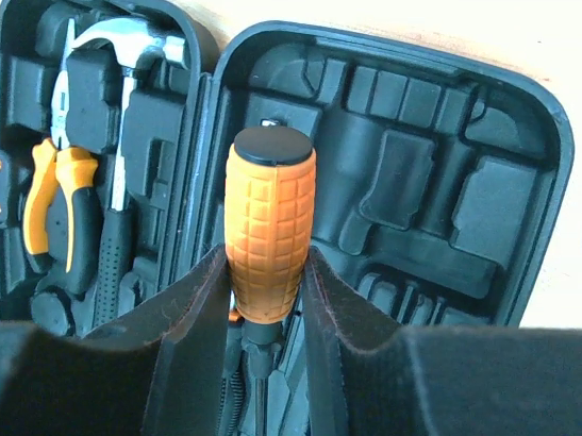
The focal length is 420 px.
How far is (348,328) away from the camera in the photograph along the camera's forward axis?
0.257 ft

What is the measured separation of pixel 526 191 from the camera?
15.0cm

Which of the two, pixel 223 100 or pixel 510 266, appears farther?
pixel 223 100

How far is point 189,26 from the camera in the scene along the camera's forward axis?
178mm

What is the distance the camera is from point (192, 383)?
7.7 cm

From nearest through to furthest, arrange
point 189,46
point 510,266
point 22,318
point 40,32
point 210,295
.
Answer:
point 210,295 < point 510,266 < point 189,46 < point 40,32 < point 22,318

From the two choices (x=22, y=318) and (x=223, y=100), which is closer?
(x=223, y=100)

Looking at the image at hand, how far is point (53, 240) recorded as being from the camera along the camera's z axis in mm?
267

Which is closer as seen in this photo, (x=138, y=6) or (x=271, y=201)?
(x=271, y=201)

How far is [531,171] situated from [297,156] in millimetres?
95

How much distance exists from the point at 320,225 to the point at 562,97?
112 millimetres

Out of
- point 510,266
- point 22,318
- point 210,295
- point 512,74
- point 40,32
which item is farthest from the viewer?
point 22,318

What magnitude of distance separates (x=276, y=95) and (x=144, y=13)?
7.5cm

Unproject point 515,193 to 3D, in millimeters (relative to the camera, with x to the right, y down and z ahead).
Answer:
(82, -9, 151)

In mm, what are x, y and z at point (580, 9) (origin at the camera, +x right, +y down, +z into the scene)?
(108, -78, 152)

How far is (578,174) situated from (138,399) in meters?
0.178

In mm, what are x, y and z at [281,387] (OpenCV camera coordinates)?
(-5, 88, 217)

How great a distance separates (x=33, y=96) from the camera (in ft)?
0.778

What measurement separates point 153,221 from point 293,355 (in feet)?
0.363

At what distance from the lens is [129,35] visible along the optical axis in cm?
20.3

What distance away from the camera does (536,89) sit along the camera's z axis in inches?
5.25

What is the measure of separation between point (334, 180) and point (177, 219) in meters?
0.082

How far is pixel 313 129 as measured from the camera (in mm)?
187
